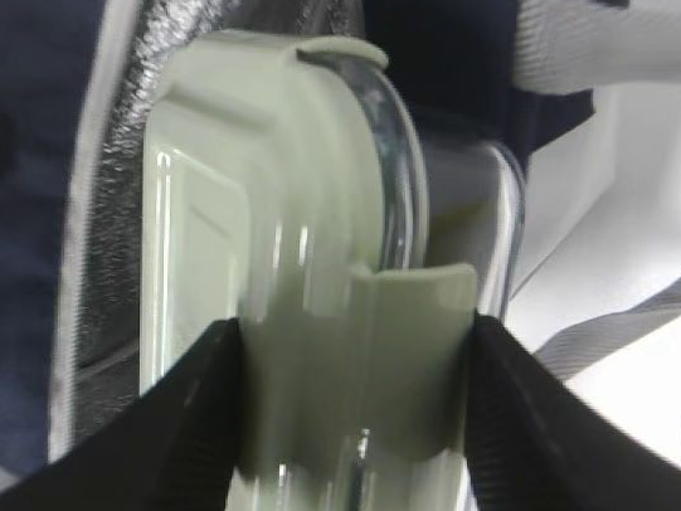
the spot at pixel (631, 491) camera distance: 3 inches
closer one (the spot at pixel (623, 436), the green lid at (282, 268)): the spot at pixel (623, 436)
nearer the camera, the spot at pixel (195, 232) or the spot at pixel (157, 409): the spot at pixel (157, 409)
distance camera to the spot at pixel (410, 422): 4 inches
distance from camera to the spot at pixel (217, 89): 5 inches
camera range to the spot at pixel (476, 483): 4 inches
